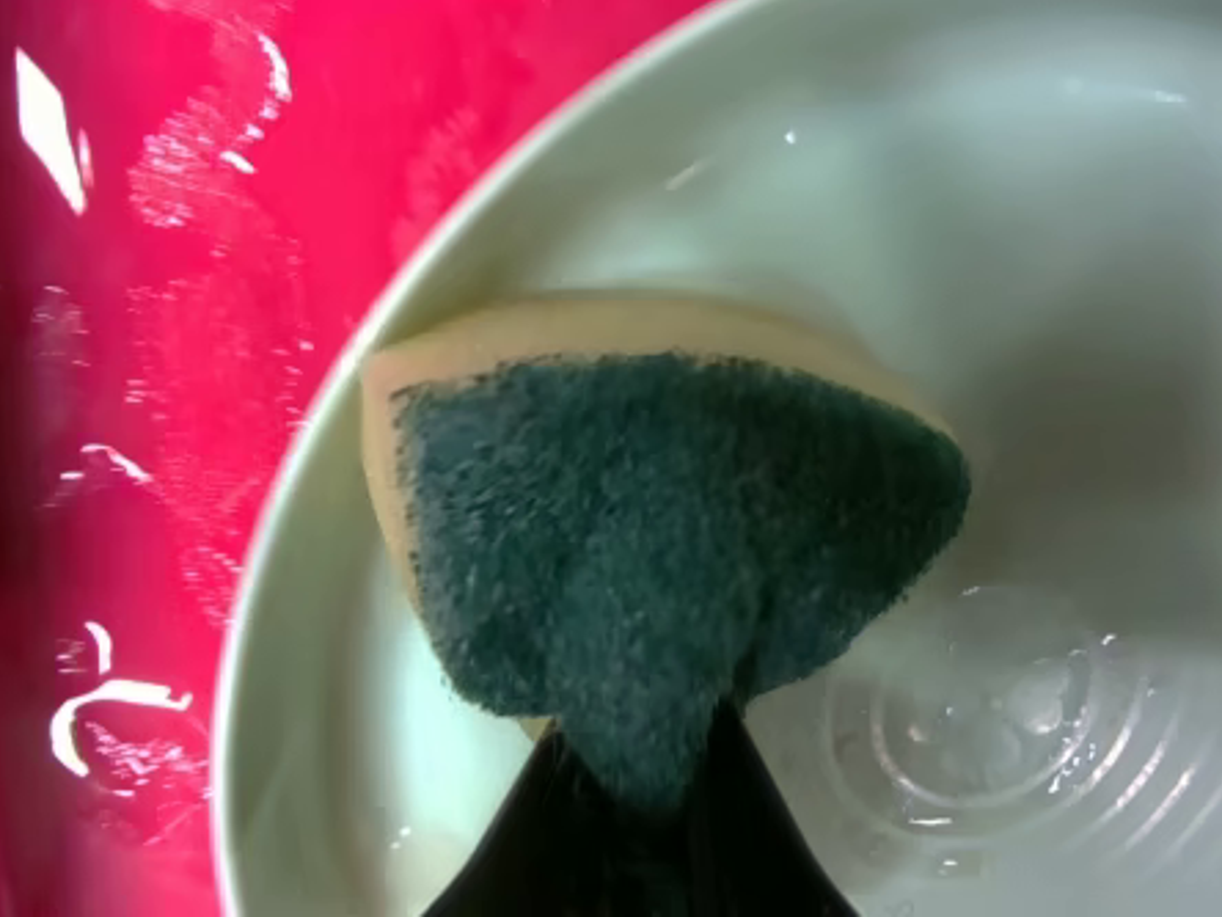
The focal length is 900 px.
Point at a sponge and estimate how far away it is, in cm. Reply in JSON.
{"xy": [670, 488], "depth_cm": 8.0}
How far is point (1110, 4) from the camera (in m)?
0.094
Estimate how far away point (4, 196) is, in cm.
8.9
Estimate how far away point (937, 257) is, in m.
0.100
